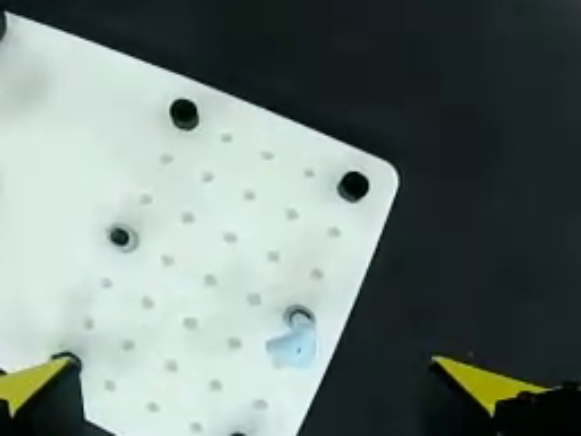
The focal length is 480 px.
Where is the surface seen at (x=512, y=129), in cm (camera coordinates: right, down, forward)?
(11.8, -4.6, 23.2)

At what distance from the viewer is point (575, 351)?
0.700 feet

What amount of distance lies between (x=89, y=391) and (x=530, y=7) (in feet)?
1.051

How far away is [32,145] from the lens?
0.198 meters

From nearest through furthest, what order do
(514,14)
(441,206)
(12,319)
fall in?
1. (12,319)
2. (441,206)
3. (514,14)

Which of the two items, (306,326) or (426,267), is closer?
(306,326)

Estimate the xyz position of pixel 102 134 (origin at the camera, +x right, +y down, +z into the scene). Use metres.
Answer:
(-0.085, -0.038, 0.203)

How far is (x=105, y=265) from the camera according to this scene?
0.632 ft

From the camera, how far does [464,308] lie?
21.2 cm

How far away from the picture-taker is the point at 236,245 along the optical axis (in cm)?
20.1

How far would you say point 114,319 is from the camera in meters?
0.189

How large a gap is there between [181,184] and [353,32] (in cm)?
11.8

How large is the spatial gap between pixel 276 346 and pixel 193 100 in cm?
11.6

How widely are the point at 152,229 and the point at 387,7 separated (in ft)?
0.553

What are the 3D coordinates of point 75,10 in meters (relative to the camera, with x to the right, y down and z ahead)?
(-0.115, -0.112, 0.221)

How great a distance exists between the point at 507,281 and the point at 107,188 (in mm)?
192

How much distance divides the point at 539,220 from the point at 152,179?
0.626 feet

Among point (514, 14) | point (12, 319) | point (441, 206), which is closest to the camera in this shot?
point (12, 319)

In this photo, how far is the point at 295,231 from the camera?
0.671 feet

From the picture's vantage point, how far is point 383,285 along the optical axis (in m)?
0.210

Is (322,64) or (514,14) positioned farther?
(514,14)

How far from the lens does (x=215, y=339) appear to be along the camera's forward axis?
192mm
